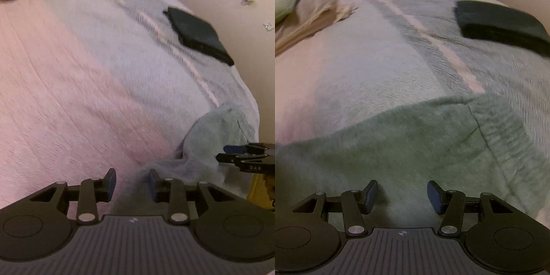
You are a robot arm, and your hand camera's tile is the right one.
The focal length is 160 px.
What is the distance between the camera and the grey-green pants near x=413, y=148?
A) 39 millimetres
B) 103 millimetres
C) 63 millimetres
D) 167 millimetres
D) 167 millimetres
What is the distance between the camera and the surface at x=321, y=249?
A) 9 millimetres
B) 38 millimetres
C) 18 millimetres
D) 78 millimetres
B) 38 millimetres
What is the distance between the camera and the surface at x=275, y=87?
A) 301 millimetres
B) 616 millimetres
A) 301 millimetres
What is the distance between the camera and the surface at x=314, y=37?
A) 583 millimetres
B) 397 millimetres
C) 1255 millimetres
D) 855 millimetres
B) 397 millimetres
